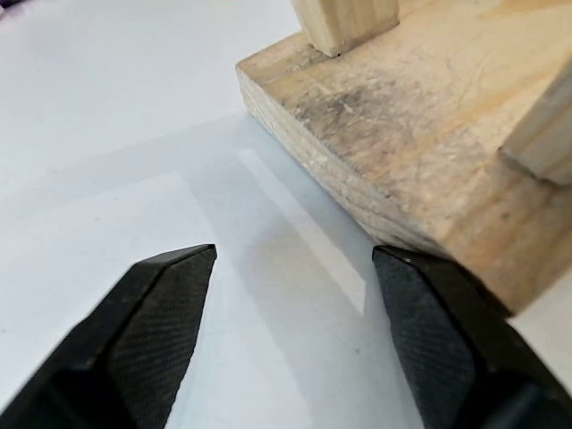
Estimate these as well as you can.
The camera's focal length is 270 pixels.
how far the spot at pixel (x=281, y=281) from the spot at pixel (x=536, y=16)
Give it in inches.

6 in

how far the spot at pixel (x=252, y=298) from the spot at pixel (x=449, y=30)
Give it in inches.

6 in

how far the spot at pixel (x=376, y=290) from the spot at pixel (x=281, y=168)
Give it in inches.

3 in

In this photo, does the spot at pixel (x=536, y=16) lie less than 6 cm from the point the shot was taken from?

Nope

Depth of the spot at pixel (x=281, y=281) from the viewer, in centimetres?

10 cm

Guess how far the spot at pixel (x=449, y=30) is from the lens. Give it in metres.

0.12 m

